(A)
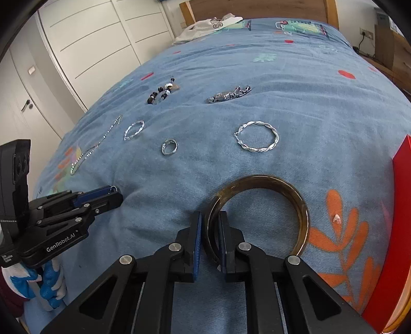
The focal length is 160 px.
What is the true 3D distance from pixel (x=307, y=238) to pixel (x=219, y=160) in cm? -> 9.4
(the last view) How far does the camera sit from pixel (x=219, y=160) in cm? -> 13.9
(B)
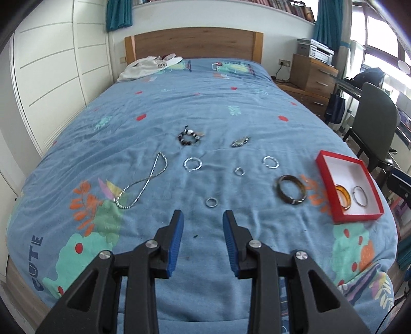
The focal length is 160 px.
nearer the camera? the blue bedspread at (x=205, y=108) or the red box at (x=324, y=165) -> red box
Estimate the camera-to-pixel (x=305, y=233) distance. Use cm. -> 23.6
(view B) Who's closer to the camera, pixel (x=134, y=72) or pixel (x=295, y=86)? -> pixel (x=134, y=72)
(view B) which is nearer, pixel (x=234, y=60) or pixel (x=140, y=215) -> pixel (x=140, y=215)
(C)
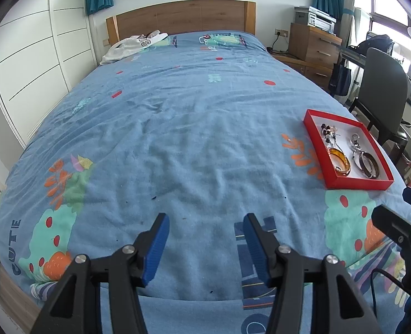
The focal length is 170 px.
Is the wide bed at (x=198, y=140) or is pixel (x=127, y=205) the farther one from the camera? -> wide bed at (x=198, y=140)
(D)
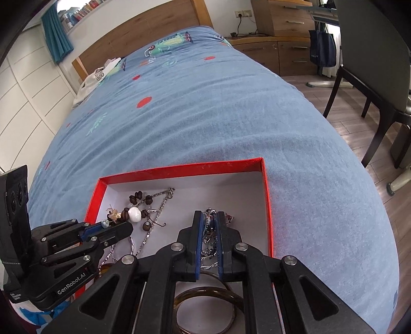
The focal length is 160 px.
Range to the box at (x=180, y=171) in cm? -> 13.9
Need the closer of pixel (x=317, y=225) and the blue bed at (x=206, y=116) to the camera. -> pixel (x=317, y=225)
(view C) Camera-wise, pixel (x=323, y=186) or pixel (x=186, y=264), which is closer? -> pixel (x=186, y=264)
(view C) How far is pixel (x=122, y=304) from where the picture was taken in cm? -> 4.1
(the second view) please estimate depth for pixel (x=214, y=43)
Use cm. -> 129.2
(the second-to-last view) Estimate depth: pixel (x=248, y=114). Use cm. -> 37.9
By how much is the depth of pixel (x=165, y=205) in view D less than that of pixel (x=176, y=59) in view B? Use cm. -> 102.4
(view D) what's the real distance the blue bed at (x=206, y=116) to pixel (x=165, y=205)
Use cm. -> 14.0
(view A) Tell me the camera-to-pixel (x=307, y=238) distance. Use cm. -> 7.8
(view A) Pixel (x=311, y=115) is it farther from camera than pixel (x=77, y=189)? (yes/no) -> no
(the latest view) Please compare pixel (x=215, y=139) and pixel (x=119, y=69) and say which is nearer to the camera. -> pixel (x=215, y=139)
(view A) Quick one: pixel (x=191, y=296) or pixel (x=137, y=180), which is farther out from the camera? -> pixel (x=137, y=180)
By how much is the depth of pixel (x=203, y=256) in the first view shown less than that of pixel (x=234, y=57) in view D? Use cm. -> 33.3
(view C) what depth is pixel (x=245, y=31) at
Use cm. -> 133.7
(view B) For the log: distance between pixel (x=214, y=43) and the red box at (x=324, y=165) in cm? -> 170.6
